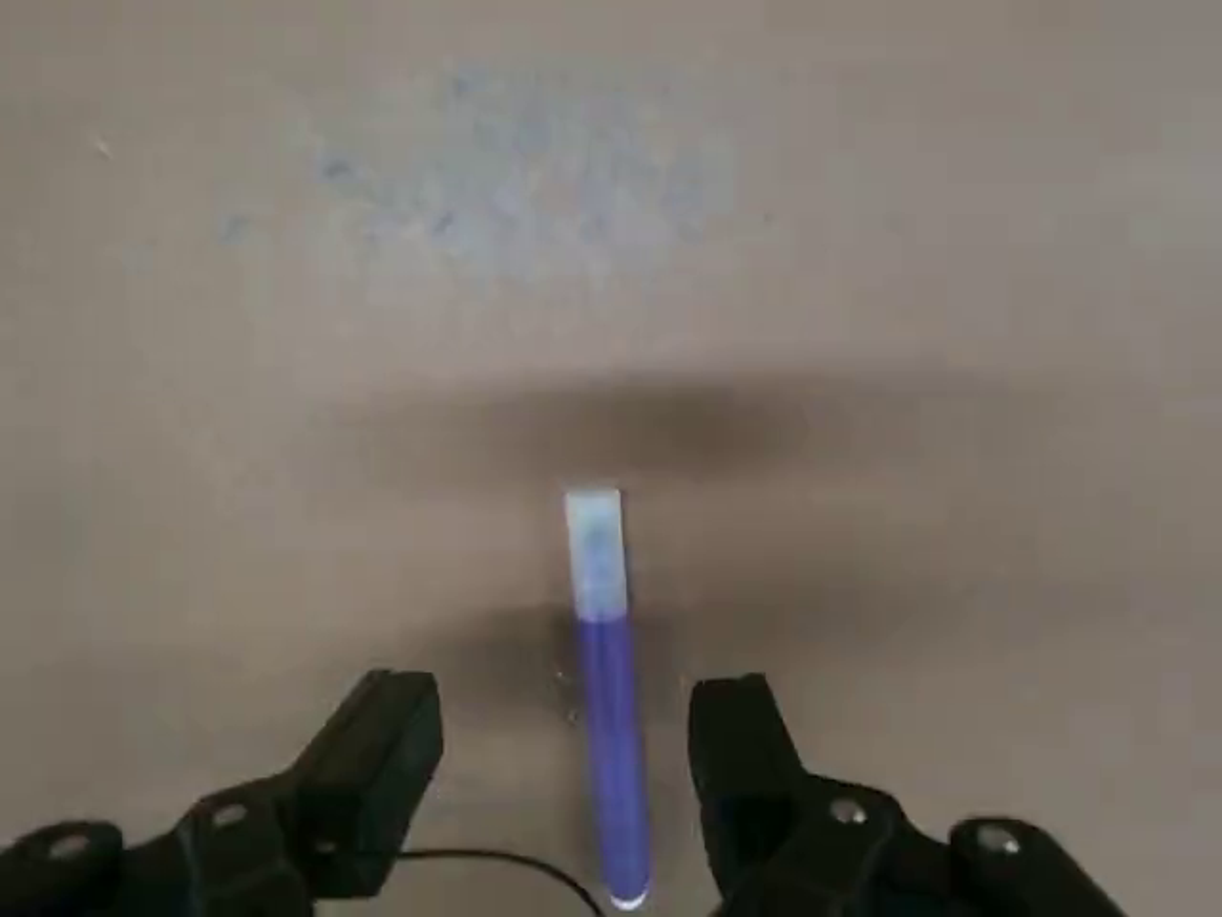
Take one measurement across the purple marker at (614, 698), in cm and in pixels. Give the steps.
Actual size: about 1.4 cm
Edges: (586, 701), (634, 697)
Size in the image = sqrt((634 - 586)^2 + (701 - 697)^2) = 48 px
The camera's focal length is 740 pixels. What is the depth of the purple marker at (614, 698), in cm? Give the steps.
Depth = focal length * actual size / size in the image = 740 * 1.4 / 48 = 21.6 cm
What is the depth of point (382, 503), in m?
0.217
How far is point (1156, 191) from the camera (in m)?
0.201
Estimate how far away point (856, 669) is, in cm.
22.6
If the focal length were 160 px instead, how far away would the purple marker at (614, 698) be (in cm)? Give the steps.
Depth = focal length * actual size / size in the image = 160 * 1.4 / 48 = 4.7 cm
